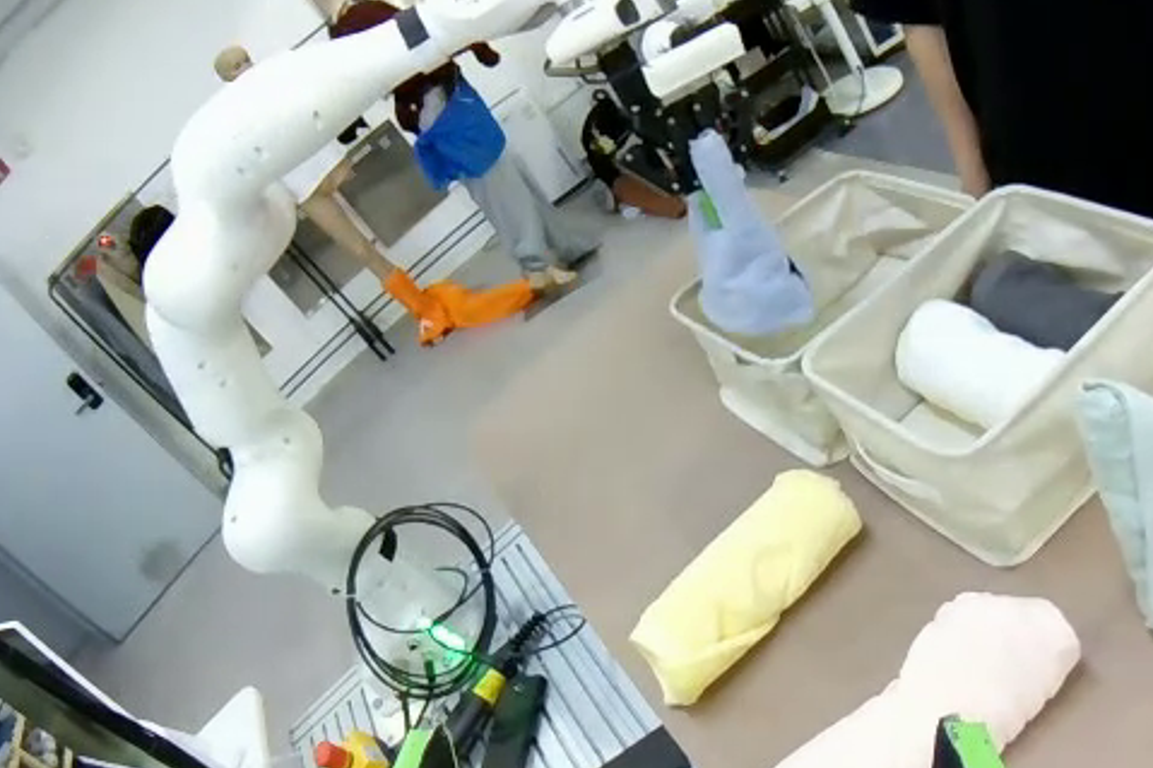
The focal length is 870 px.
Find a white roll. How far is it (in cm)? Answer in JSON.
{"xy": [978, 371], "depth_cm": 70.4}
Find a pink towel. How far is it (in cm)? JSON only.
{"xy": [995, 658], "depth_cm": 54.6}
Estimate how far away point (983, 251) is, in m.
0.777
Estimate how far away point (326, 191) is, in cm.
367.9
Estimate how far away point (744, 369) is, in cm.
83.4
